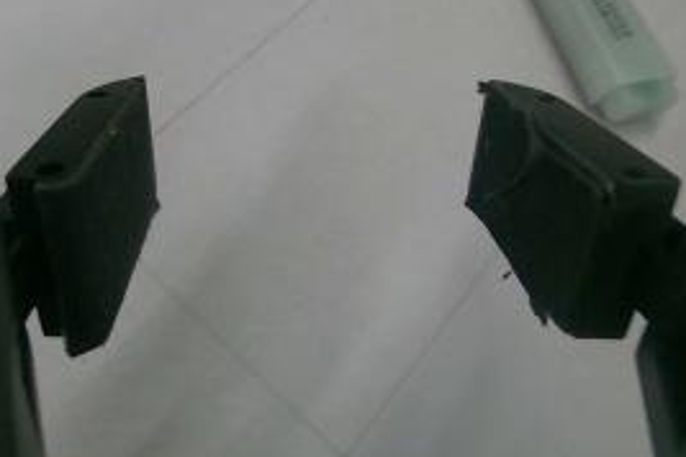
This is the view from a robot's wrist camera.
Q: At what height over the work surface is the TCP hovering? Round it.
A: The drop is 0.05 meters.
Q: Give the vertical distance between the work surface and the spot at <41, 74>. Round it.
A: Its height is 0.00 meters.
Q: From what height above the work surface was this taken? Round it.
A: It's 0.15 meters up.
